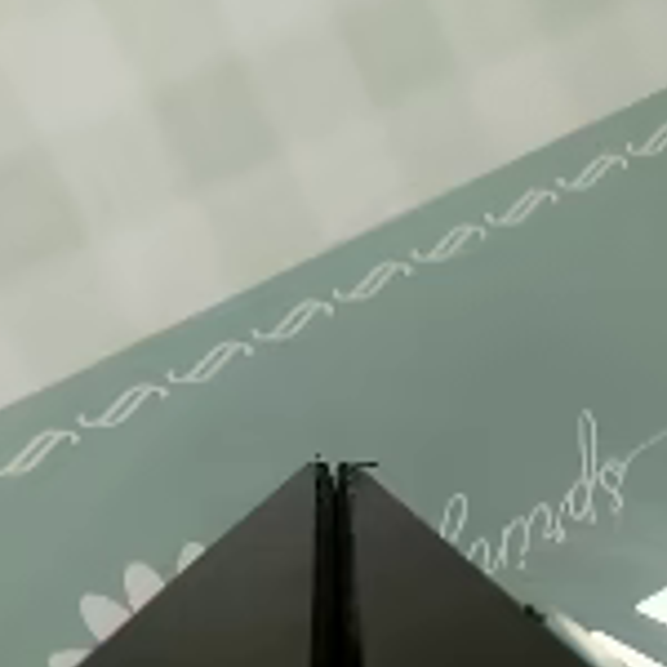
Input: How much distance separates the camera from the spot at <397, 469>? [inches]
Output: It's roughly 15.8 inches from the lens.
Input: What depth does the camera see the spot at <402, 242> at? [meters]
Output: I'd estimate 0.403 meters.
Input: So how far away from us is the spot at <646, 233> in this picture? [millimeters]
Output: The camera is 436 millimeters from the spot at <646, 233>.
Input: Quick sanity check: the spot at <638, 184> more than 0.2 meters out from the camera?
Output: Yes
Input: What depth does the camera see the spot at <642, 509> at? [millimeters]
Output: About 434 millimeters from the camera.
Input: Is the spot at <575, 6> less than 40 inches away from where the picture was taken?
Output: Yes
